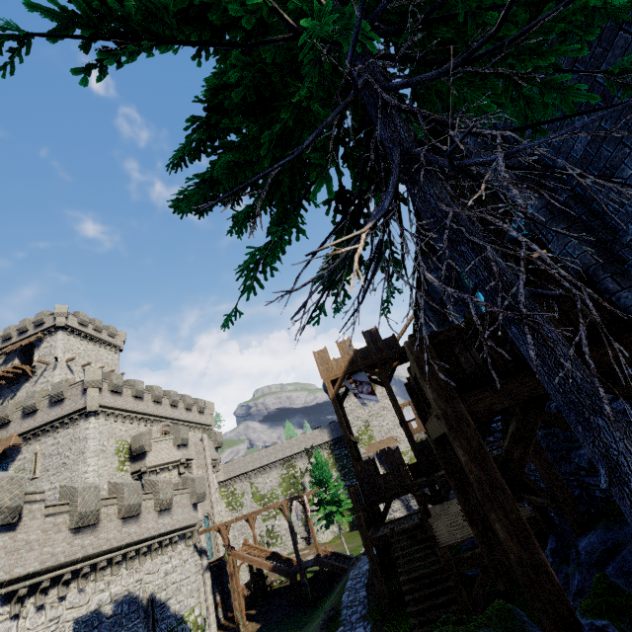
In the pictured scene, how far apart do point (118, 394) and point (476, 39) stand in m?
37.5

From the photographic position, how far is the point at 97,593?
1591cm

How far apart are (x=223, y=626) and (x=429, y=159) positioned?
38.7 meters

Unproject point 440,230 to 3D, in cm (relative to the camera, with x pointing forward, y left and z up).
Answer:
(262, -104, 71)

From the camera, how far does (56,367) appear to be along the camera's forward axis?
1540 inches

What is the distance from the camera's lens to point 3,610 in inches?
489

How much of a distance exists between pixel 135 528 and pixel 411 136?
80.1 ft

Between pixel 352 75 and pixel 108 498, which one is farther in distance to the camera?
pixel 108 498

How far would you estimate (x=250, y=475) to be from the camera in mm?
56844

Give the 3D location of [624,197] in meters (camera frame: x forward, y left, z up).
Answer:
(4.21, -4.11, 1.58)

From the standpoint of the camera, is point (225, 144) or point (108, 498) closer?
point (225, 144)

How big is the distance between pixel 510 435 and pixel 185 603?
26.4m

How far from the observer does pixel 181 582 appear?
2108 cm

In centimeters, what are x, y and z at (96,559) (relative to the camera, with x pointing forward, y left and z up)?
(1612, 1121, -1242)

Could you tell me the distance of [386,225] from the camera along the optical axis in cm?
304

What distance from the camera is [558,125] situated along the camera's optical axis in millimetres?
4734

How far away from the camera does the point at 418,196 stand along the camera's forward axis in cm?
269

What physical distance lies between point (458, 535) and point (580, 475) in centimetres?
468

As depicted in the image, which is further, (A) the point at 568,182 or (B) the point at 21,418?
(B) the point at 21,418

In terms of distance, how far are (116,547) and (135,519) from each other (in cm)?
191

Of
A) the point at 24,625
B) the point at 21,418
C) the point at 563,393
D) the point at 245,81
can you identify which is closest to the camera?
the point at 563,393

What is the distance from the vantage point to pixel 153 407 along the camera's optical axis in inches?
1412

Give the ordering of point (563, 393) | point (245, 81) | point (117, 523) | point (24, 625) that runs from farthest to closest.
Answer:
point (117, 523) > point (24, 625) > point (245, 81) > point (563, 393)
